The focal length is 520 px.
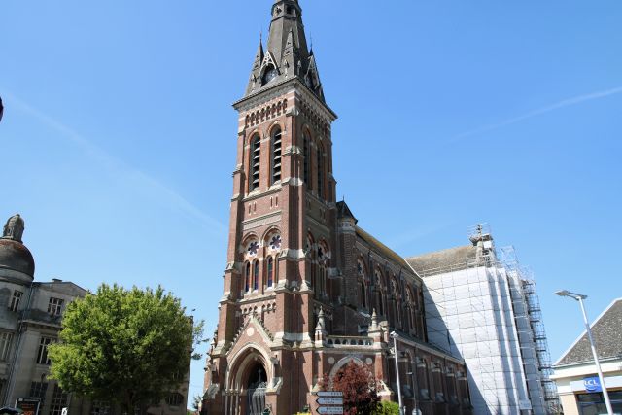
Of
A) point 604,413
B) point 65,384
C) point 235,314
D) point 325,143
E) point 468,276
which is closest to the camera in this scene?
point 604,413

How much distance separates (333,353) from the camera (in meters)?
36.2

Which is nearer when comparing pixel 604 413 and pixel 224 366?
pixel 604 413

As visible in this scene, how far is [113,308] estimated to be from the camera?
35.0 metres

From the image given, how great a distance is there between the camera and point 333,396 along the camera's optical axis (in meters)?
18.8

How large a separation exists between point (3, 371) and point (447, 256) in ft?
173

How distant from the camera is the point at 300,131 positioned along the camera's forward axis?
46.9 m

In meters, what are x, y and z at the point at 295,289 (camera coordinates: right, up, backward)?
(-1.15, -6.23, -39.31)

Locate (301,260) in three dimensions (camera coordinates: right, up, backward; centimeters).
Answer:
(-72, -415, -3997)

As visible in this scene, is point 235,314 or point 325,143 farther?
point 325,143

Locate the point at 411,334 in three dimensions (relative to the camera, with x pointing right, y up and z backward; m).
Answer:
(10.88, -13.77, -55.72)

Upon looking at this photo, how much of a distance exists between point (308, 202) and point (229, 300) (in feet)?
35.1

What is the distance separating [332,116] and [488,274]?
85.2ft

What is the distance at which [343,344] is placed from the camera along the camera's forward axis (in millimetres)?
37000

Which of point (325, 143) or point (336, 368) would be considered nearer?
point (336, 368)

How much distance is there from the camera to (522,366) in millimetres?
56156

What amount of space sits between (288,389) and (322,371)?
2715 millimetres

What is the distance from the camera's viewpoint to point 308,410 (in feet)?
111

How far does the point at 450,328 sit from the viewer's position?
59.6m

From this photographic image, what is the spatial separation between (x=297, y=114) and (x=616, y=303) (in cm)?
2970

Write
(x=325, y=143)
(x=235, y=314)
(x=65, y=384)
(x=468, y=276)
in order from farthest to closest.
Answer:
(x=468, y=276) → (x=325, y=143) → (x=235, y=314) → (x=65, y=384)

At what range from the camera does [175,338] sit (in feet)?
119

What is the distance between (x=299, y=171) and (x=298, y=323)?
13.2 m
